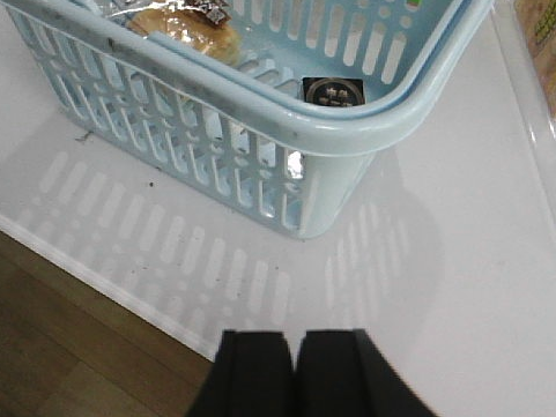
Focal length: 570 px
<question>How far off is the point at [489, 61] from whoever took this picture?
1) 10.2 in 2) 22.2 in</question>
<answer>2) 22.2 in</answer>
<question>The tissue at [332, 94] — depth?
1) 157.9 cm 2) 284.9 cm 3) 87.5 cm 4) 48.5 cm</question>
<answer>4) 48.5 cm</answer>
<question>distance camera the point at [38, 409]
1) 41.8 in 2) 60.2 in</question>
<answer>1) 41.8 in</answer>
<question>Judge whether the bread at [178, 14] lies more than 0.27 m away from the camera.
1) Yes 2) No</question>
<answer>1) Yes</answer>
